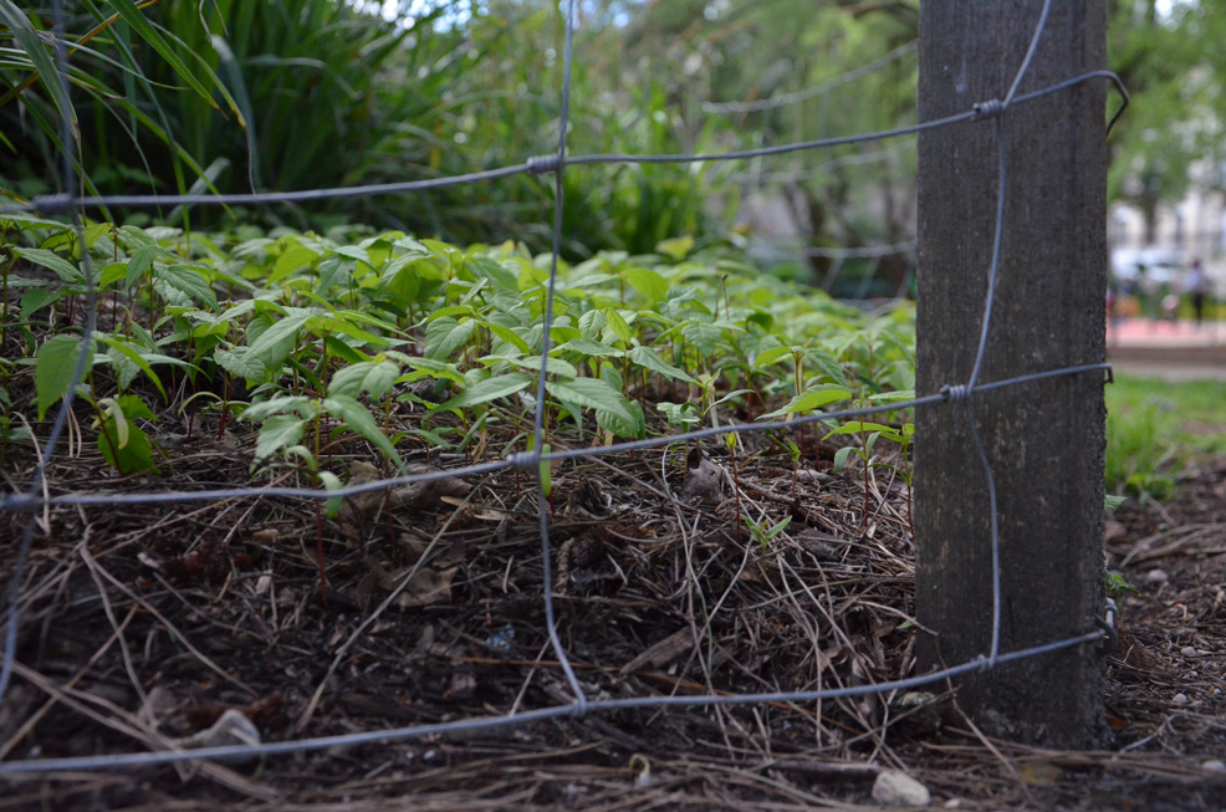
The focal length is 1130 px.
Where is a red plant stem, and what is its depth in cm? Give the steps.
Location: (321, 552)
Endpoints: (317, 499), (325, 608)
Size in pixels = √((325 − 317)² + (608 − 499)²) = 109 px
Physical size ≈ 6.2 cm
Depth = focal length × physical size ÷ size in pixels = 1130 × 6.2 ÷ 109 = 64.3 cm
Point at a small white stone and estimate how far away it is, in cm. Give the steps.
Location: (226, 735)
Endpoints: (179, 742), (258, 730)
Size in pixels = √((258 − 179)² + (742 − 730)²) = 80 px
Physical size ≈ 3.9 cm
Depth = focal length × physical size ÷ size in pixels = 1130 × 3.9 ÷ 80 = 55.1 cm
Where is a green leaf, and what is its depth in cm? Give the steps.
Location: (490, 391)
Endpoints: (438, 407), (531, 376)
Size in pixels = √((531 − 438)² + (407 − 376)²) = 98 px
Physical size ≈ 5.6 cm
Depth = focal length × physical size ÷ size in pixels = 1130 × 5.6 ÷ 98 = 64.6 cm
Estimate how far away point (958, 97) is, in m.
0.628
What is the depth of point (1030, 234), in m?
0.619
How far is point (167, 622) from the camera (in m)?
0.609
